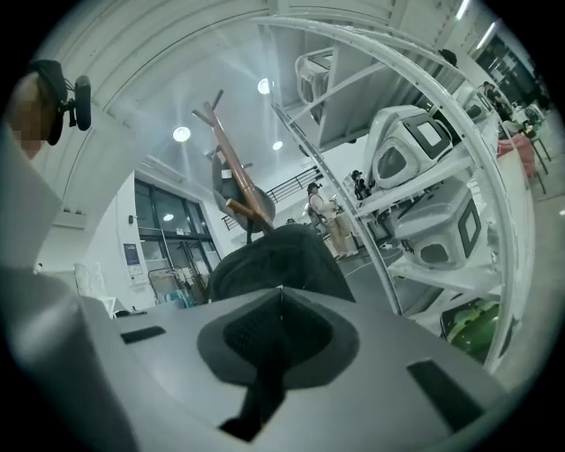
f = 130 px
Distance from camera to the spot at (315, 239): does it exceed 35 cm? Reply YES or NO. NO
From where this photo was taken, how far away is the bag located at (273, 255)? It's about 20.6 cm away.
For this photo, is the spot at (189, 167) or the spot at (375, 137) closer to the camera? The spot at (375, 137), I think.
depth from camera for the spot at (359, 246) Estimated at 218.0 cm.
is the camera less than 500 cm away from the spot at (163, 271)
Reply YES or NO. YES
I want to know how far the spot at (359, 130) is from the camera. About 66.0 cm.
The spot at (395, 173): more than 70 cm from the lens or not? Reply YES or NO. NO
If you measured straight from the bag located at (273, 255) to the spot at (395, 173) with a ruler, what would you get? Best guess: 44.4 cm.
